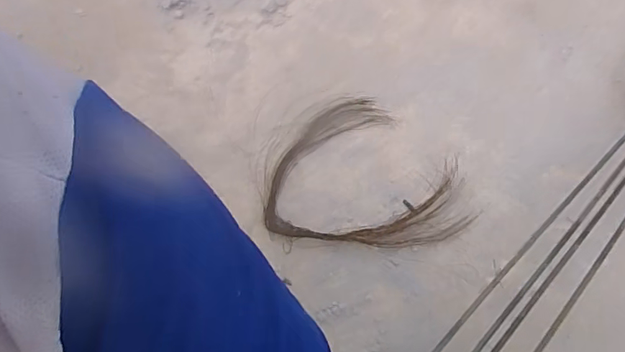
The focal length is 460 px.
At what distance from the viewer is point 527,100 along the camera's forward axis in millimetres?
1156

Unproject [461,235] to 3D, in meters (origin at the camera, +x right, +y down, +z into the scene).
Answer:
(0.314, 0.125, 0.966)

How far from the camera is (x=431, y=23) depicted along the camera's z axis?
1.354 metres

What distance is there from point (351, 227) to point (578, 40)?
0.868 m

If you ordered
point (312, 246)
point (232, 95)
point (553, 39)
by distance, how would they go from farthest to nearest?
1. point (553, 39)
2. point (232, 95)
3. point (312, 246)

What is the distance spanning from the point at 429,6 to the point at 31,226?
142.8 centimetres

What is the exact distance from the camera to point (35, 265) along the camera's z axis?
0.141m

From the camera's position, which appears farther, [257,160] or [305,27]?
[305,27]

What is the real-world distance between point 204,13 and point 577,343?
117.5 centimetres

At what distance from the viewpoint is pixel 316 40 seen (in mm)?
1290

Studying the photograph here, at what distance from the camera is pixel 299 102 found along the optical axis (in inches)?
44.93

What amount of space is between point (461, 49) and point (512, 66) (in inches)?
5.64

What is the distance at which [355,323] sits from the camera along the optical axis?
896 millimetres

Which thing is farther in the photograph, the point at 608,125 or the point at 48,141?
the point at 608,125

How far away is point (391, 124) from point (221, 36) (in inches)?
19.95

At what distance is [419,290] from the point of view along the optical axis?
3.009ft

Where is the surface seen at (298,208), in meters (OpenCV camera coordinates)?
(-0.030, 0.068, 0.978)

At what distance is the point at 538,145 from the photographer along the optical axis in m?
1.083

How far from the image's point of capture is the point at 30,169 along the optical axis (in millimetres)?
142

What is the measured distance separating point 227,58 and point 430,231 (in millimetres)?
677

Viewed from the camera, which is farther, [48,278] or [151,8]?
[151,8]

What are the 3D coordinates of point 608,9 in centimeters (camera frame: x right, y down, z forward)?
(87.3, -49.2, 134.7)

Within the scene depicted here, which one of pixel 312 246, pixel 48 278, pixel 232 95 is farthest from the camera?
pixel 232 95
